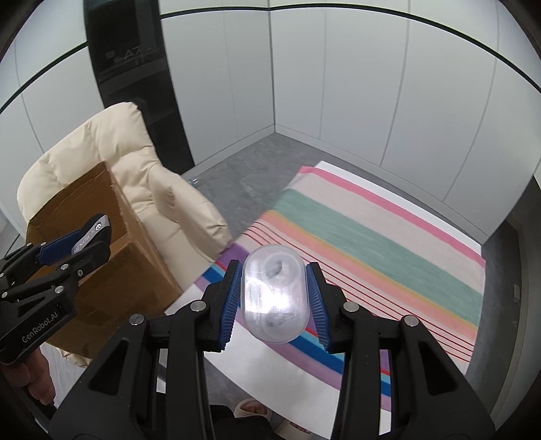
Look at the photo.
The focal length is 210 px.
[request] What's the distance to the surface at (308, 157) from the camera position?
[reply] 1.386 metres
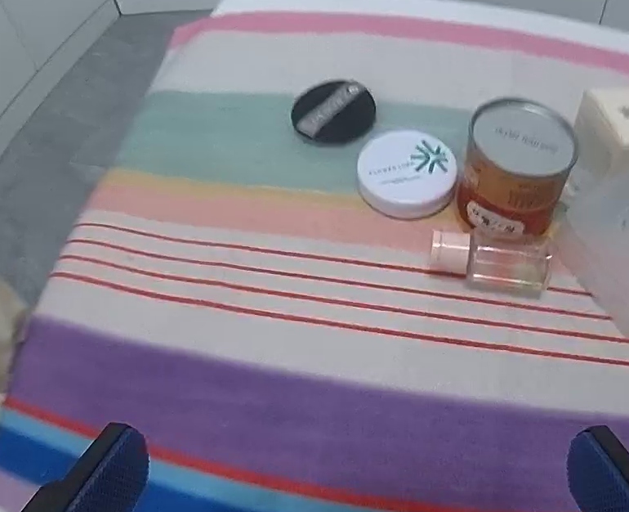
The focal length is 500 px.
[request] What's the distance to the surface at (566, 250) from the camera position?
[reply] 0.241 metres
